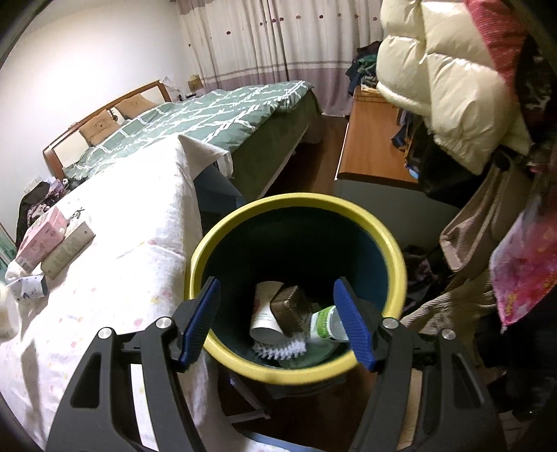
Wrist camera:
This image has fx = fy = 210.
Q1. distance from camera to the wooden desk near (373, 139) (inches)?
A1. Relative to the camera, the wooden desk near (373, 139) sits at a depth of 26.9 in.

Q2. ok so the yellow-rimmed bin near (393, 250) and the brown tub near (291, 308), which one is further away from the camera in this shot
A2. Seen from the camera, of the yellow-rimmed bin near (393, 250) and the brown tub near (291, 308) the further one is the brown tub.

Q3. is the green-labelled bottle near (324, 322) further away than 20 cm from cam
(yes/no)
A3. Yes

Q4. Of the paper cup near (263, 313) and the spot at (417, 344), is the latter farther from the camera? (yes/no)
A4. No

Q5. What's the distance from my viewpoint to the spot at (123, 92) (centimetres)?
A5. The z-distance from the camera to the spot at (123, 92) is 183.9 cm.

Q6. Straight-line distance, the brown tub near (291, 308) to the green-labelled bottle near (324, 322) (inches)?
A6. distance from the brown tub near (291, 308) to the green-labelled bottle near (324, 322) is roughly 2.0 in

